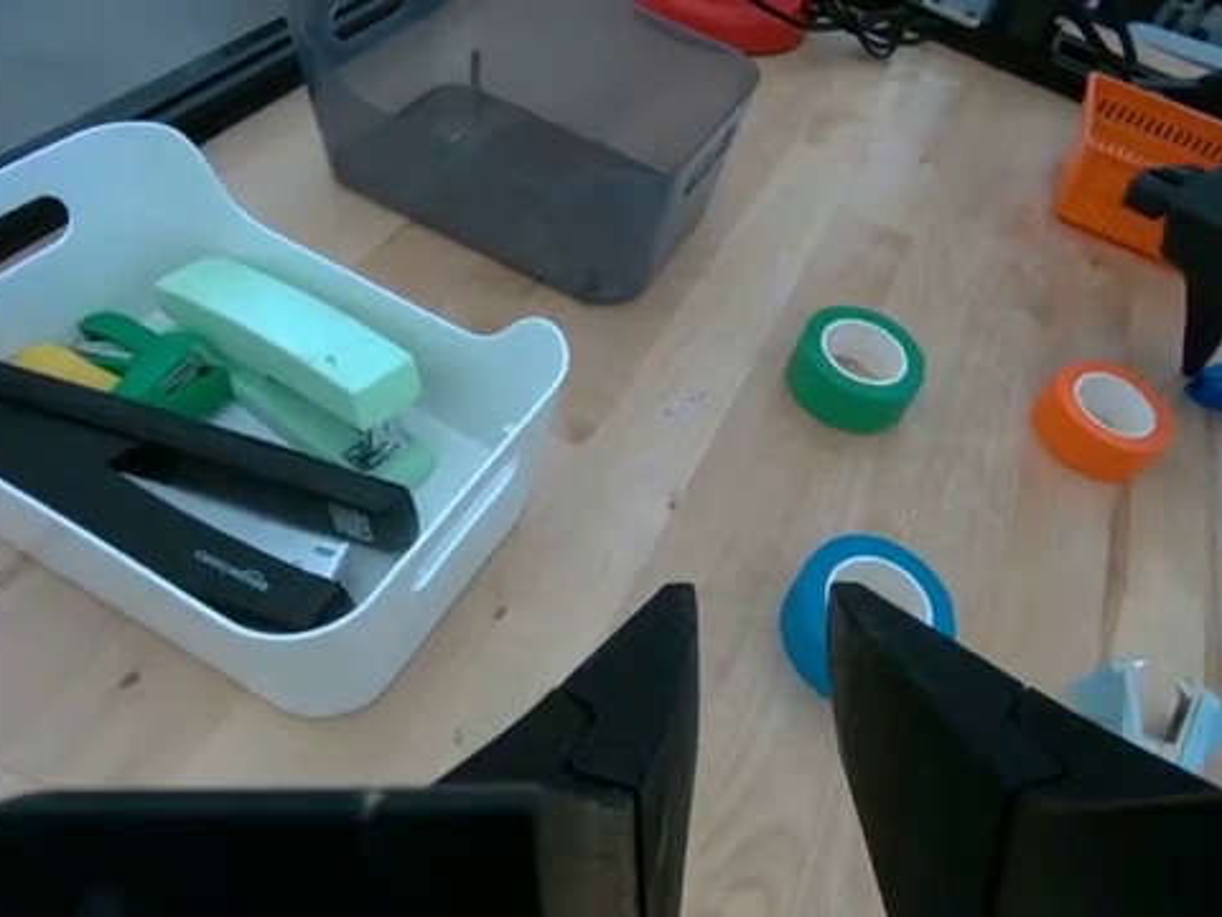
(1) Suppose someone stood far beyond both objects, looking straight back toward the camera. Which would be nearer to them, the long black stapler at (59, 436) or the orange tape roll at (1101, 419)?
Solution: The orange tape roll
(2) With x counting up from the image's left edge, would assigning the long black stapler at (59, 436)'s x to the blue tape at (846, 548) by mistake give an x that is too large or too small?
Solution: Too small
(3) Hauling the orange tape roll over to the mint-green stapler at (327, 380), which side of the orange tape roll is the trailing side, right or left?
Solution: Right
(4) If the photo were a map with north at the top, would the blue tape be south of the mint-green stapler at (327, 380)?
Solution: Yes
(5) A person faces the camera. To push the long black stapler at (59, 436) toward the blue tape, which way should they slide it, their right or left?
Solution: Left
(6) Seen from the reverse side of a transparent slide of this photo, which side of the orange tape roll is the mint-green stapler at (327, 380) on: left or right?
Solution: Right
